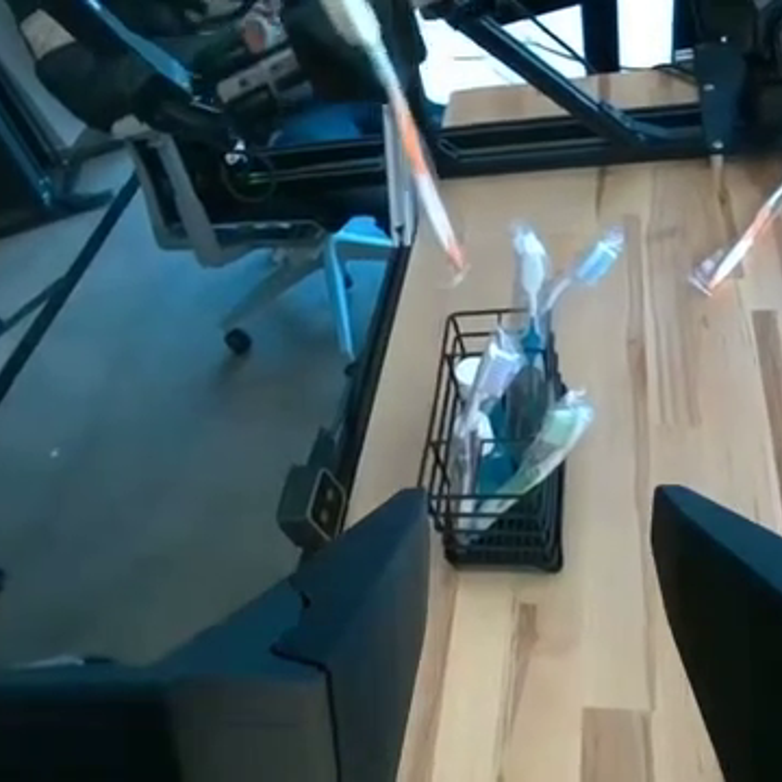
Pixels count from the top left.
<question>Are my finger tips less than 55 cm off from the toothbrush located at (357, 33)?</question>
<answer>yep</answer>
